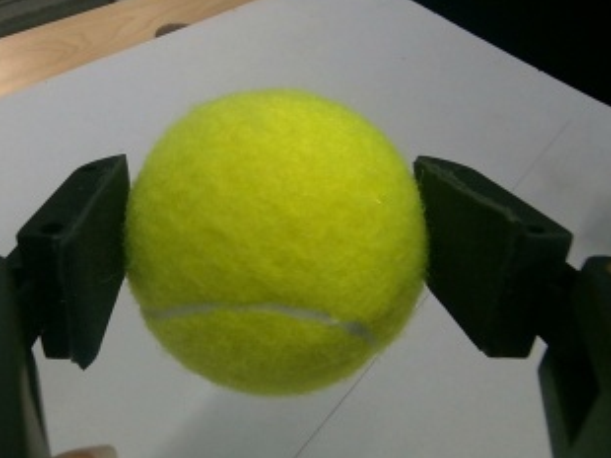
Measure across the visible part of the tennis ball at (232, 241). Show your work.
Actual span ~ 6.1 cm
Opposite edges: (127, 241), (424, 241)
Span in pixels = 424 - 127 = 297 px
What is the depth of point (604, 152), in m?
0.368
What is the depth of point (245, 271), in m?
0.072
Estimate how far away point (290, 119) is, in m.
0.079
